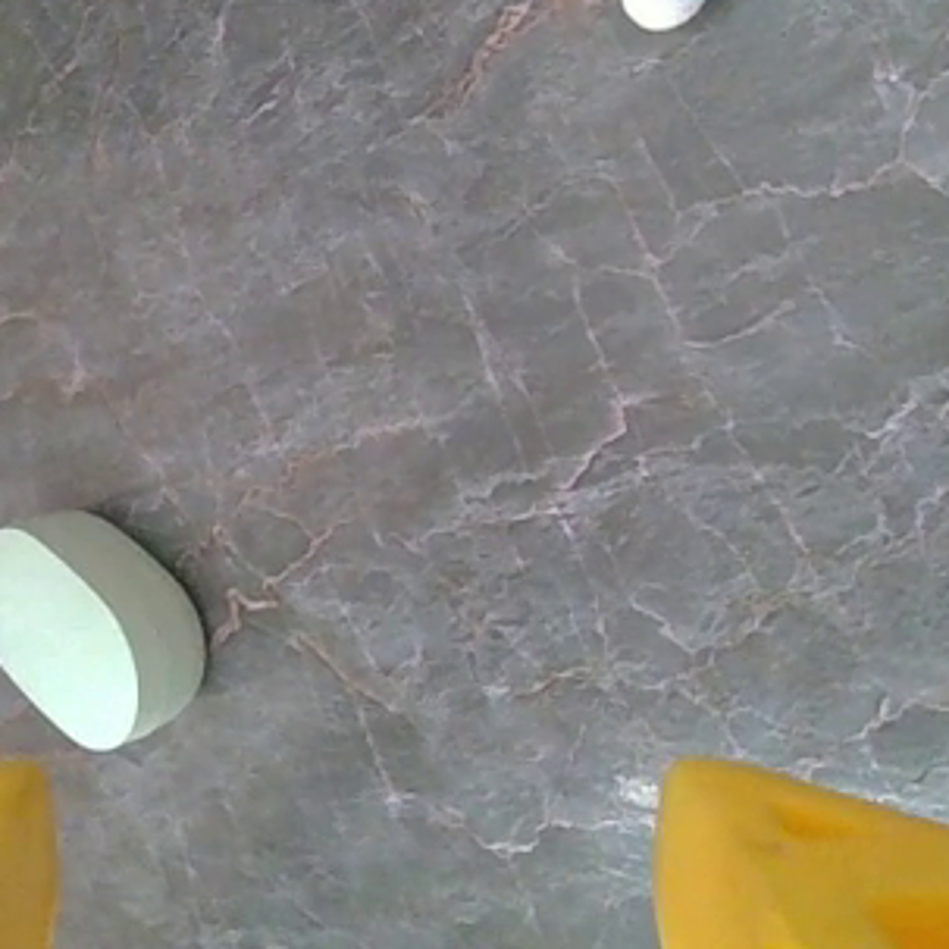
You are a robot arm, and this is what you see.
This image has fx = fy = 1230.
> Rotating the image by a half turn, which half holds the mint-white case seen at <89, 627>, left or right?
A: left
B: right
B
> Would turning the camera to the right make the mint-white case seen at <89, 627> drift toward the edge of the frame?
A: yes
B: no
A
